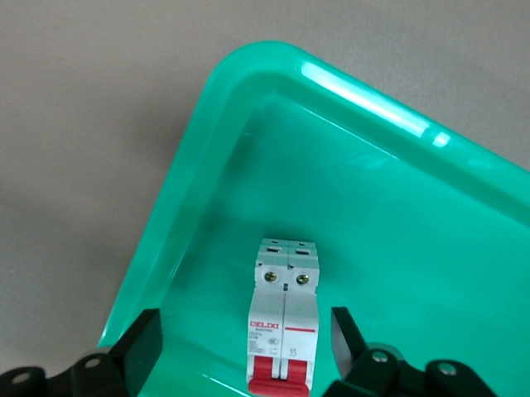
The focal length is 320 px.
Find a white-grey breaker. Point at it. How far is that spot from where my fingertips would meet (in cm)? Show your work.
Where the fingertips would meet: pixel (245, 316), depth ~ 16.4 cm
White-grey breaker: pixel (281, 327), depth ~ 15.6 cm
Ahead = object depth - fingertip depth = 15.6 - 16.4 = -0.8 cm
Right of the fingertips ~ 1.8 cm
Down from the fingertips ~ 0.2 cm
Total distance = sqrt(ahead**2 + right**2 + down**2) = sqrt((-0.8)**2 + 1.8**2 + 0.2**2) = 2.0 cm
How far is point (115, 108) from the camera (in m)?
0.20
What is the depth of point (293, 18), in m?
0.18
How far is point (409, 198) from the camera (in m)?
0.20
